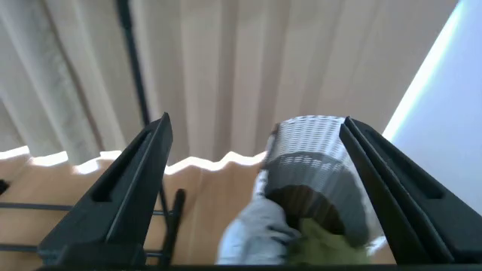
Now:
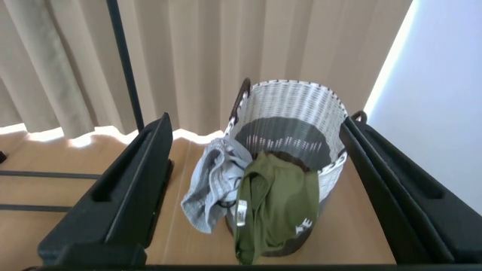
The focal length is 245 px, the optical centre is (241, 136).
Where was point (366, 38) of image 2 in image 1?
[396, 66]
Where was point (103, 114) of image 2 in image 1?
[110, 140]
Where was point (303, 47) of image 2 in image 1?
[328, 74]
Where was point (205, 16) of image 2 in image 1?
[224, 43]
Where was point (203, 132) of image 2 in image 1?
[217, 159]
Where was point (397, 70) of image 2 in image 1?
[429, 100]
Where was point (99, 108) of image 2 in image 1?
[106, 133]
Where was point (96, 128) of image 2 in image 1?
[101, 153]
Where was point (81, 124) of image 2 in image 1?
[87, 151]
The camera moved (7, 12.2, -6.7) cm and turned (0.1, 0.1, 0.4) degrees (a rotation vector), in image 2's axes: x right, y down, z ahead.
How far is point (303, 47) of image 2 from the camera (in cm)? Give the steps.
Same point in image 1: (328, 74)
Lens distortion: small
Without the rotation = (328, 74) rotated by (-0.1, -0.1, -0.4) degrees = (327, 74)
Shift in y = 74 - 47 = 27 px
Pixels from centre = 74 - 136 = -62 px
Depth = (focal length · move down - pixels from centre · move ahead) / shift = (245 · 12.2 - (-62) · (-6.7)) / 27 = (2989 - 415.4) / 27 = 2573.6 / 27 = 95.3 cm
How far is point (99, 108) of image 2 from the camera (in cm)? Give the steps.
Same point in image 1: (106, 133)
Lens distortion: small
Without the rotation = (106, 133) rotated by (-0.1, -0.1, -0.4) degrees = (105, 134)
Shift in y = 134 - 108 = 26 px
Pixels from centre = 134 - 136 = -2 px
Depth = (focal length · move down - pixels from centre · move ahead) / shift = (245 · 12.2 - (-2) · (-6.7)) / 26 = (2989 - 13.4) / 26 = 2975.6 / 26 = 114.4 cm
